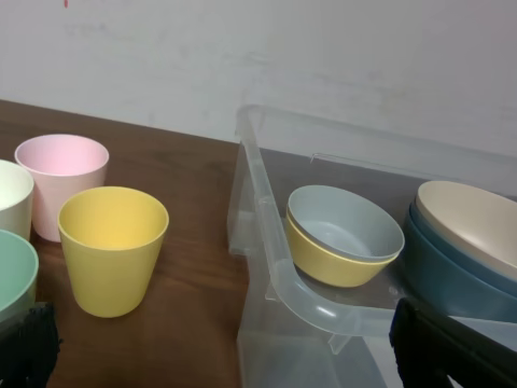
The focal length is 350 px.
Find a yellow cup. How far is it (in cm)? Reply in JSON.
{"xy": [113, 219], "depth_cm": 29.2}
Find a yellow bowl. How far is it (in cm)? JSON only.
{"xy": [331, 268], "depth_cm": 32.6}
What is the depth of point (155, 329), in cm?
27.8
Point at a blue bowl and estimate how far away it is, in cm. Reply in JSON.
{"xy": [446, 286], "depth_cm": 31.8}
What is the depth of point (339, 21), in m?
0.52
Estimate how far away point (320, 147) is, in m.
0.38
